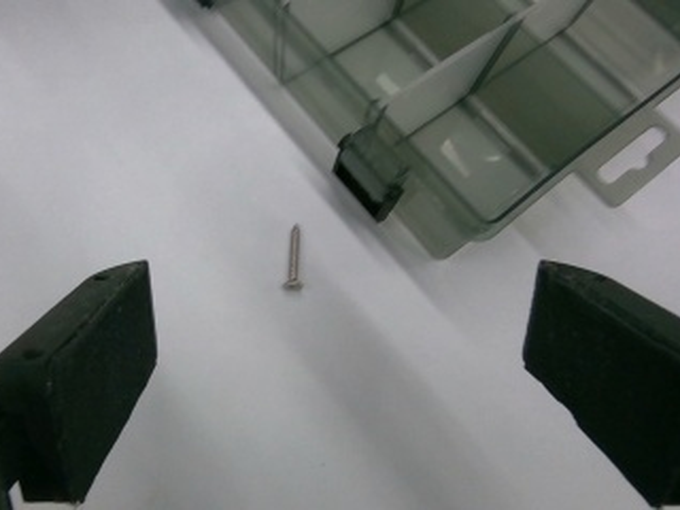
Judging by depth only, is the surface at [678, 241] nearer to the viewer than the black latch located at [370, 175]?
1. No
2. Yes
1
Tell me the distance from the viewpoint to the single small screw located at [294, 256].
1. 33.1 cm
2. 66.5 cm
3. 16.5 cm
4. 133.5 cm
3
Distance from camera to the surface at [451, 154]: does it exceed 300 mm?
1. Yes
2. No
2
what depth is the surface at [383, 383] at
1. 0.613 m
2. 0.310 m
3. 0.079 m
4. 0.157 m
4
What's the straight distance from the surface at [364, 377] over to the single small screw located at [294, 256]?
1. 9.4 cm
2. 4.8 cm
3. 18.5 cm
2
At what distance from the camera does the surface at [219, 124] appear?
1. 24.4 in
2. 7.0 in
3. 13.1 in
2
